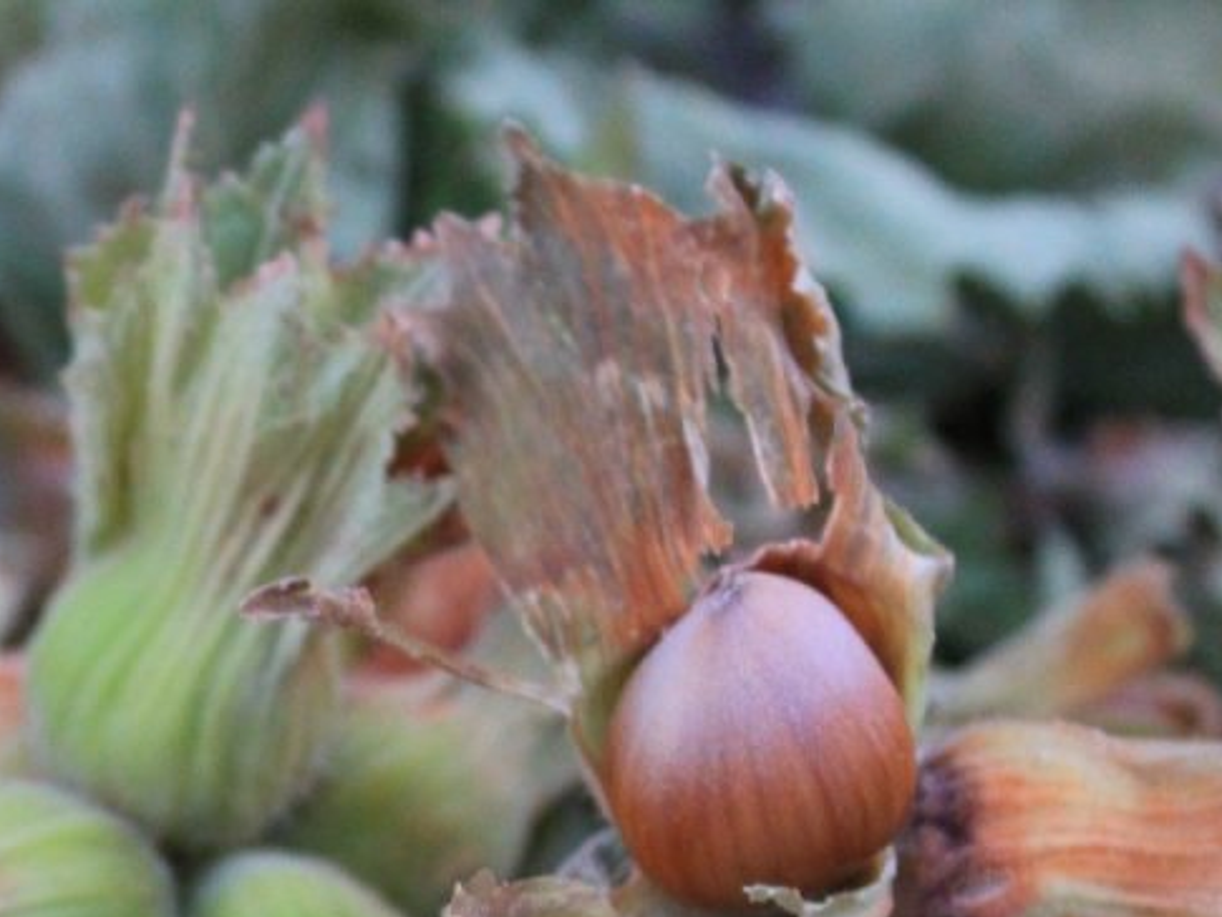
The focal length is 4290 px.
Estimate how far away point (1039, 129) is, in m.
0.381
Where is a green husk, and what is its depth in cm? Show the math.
Location: (212, 505)
Endpoints: (167, 840), (278, 142)
Span in pixels = √((278 - 167)² + (840 - 142)²) = 707 px
Actual span ≈ 4.3 cm
Depth = focal length × actual span / span in pixels = 4290 × 4.3 / 707 = 26.1 cm
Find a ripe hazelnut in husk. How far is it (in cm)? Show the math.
Location: (757, 746)
Endpoints: (704, 905), (812, 588)
Span in pixels = √((812 - 704)² + (905 - 588)²) = 335 px
Actual span ≈ 1.8 cm
Depth = focal length × actual span / span in pixels = 4290 × 1.8 / 335 = 23.1 cm
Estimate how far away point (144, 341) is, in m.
0.263
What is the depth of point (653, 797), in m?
0.237
